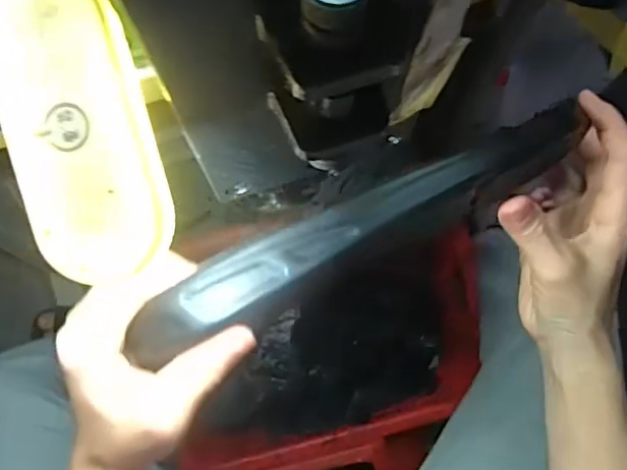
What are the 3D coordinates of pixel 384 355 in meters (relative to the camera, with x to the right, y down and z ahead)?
(0.117, 0.199, 1.015)

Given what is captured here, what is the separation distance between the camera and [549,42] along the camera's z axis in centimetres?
119.4

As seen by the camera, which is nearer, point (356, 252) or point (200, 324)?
point (200, 324)

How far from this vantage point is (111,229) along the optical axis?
156 mm

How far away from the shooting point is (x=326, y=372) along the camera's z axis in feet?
3.223

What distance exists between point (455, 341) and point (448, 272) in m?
0.118

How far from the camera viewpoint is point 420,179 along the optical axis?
304 millimetres

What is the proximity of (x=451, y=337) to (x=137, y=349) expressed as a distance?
838 millimetres

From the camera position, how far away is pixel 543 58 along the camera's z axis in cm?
121.5

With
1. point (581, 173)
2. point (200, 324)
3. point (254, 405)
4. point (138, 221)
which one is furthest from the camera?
point (254, 405)

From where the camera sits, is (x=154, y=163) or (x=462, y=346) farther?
(x=462, y=346)

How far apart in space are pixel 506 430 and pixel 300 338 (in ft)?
1.595

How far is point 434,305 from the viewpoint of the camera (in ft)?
3.440

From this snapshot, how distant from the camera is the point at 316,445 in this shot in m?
0.934

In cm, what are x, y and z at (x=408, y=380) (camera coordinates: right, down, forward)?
(15.9, 24.5, 103.0)

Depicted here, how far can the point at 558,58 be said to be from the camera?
3.908 ft

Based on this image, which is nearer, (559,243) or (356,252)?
(559,243)

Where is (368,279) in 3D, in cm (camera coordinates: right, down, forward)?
(9.1, 7.2, 100.6)

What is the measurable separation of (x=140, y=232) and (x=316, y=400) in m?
0.862

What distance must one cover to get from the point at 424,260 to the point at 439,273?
0.035m

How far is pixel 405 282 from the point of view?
103.1 centimetres

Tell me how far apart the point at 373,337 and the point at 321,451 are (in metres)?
0.199

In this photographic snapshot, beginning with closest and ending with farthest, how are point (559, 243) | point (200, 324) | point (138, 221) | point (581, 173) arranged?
point (138, 221)
point (200, 324)
point (559, 243)
point (581, 173)
